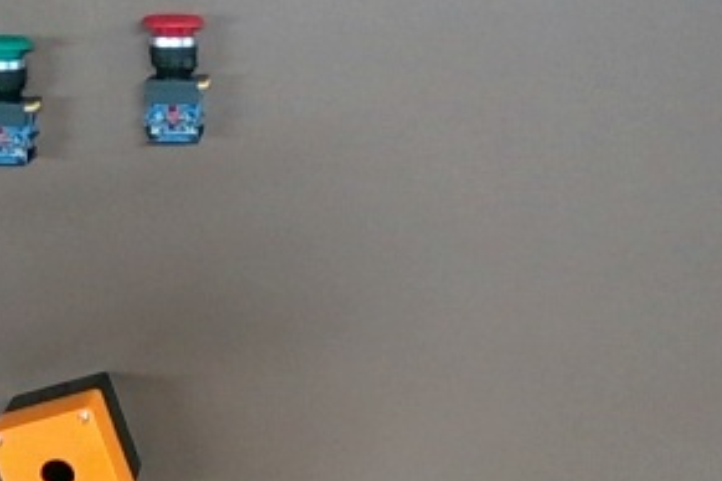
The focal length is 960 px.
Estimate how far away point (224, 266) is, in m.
0.648
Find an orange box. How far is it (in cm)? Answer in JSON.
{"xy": [63, 450], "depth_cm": 61.3}
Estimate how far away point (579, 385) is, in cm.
67.5
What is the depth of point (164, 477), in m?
0.687
